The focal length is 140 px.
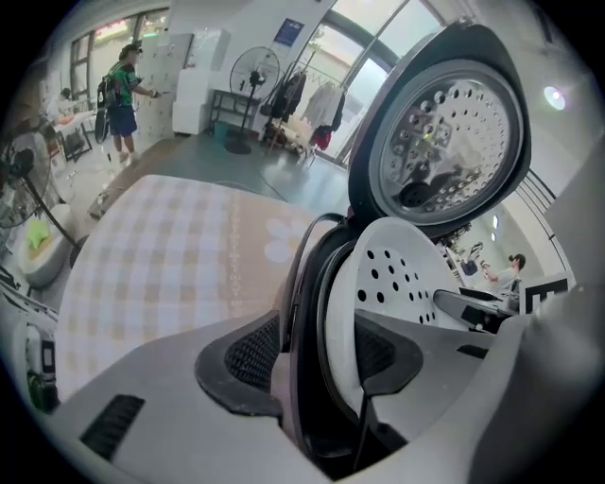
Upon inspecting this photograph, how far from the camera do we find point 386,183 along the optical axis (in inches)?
5.94

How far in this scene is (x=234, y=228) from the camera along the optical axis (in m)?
0.316

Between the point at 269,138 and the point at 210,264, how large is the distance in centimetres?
274.8

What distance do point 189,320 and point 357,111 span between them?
3.629 meters

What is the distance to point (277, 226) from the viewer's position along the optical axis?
14.86 inches

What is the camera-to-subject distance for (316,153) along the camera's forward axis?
2924mm

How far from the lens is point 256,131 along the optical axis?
2.128 m

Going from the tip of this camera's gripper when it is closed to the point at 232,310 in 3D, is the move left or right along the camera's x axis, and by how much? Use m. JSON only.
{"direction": "left", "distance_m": 0.145}

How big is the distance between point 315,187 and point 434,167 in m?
2.163

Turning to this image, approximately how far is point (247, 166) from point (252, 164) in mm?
110

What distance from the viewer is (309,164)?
2.551m

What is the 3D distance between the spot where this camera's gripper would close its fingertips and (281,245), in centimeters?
25.5

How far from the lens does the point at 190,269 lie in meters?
0.226

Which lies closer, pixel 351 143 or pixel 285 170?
pixel 285 170

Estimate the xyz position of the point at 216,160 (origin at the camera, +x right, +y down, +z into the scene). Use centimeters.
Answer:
(-115.3, -102.0, 147.7)

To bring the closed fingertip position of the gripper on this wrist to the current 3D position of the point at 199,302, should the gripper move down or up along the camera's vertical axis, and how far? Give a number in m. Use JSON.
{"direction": "down", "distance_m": 0.054}

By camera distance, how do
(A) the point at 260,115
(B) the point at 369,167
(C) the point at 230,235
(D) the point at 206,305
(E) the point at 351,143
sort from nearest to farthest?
(B) the point at 369,167 < (D) the point at 206,305 < (C) the point at 230,235 < (A) the point at 260,115 < (E) the point at 351,143

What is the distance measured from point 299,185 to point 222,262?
1.920m

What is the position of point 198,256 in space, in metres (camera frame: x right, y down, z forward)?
(-0.218, 0.030, 0.246)

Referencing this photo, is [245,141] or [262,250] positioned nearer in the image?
[262,250]

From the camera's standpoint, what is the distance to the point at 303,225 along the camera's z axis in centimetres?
42.5

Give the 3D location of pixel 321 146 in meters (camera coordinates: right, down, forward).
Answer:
(0.261, -1.816, 2.429)

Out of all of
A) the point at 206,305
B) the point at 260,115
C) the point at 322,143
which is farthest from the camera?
the point at 322,143

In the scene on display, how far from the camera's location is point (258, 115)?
1902mm

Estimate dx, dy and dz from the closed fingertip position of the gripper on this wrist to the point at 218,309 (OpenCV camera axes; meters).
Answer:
(-0.167, 0.068, 0.107)

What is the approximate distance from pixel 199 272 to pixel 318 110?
2770mm

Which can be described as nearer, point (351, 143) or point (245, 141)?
point (245, 141)
